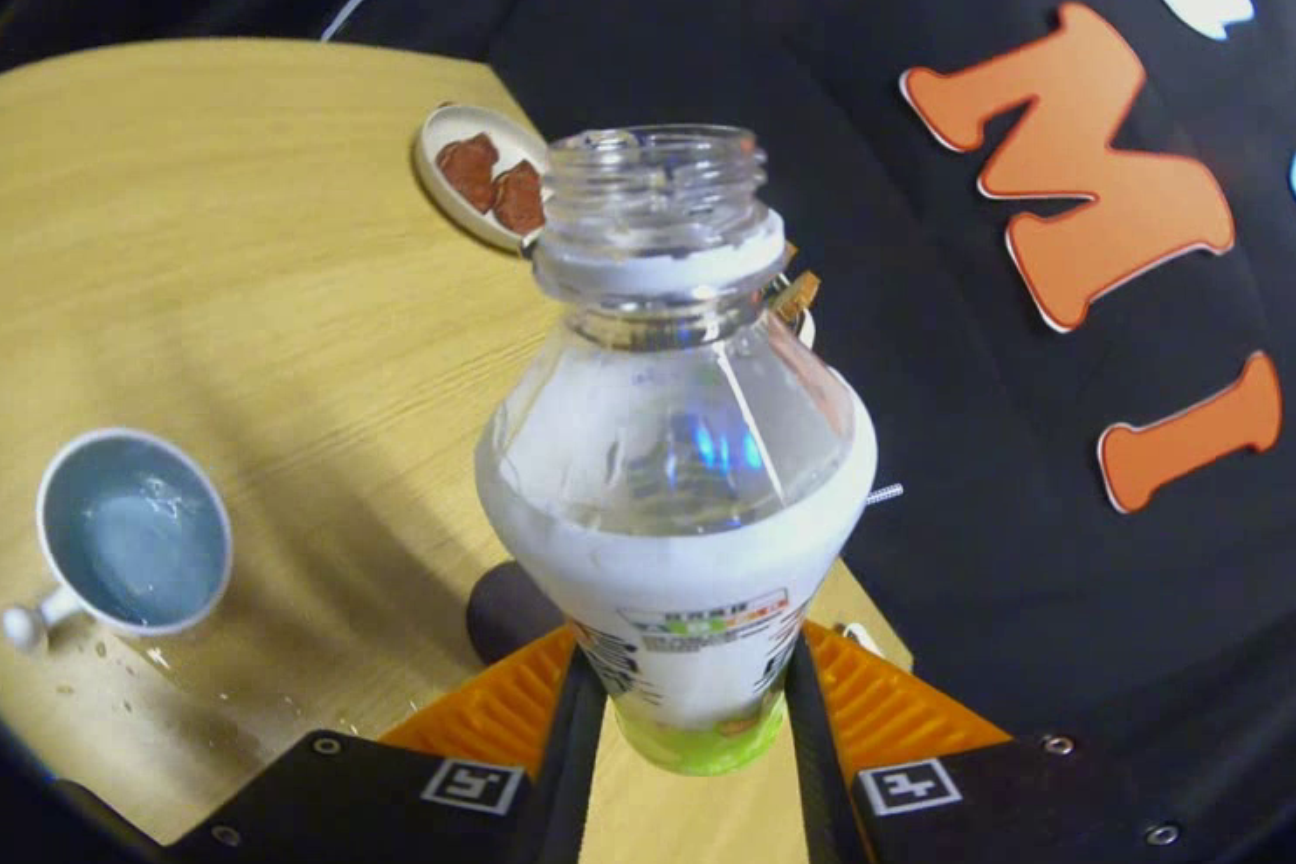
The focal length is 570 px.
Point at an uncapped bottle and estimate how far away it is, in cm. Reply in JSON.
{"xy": [676, 477], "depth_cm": 7.1}
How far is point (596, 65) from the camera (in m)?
0.596
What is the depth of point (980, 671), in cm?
69.2
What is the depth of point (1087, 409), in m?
0.532
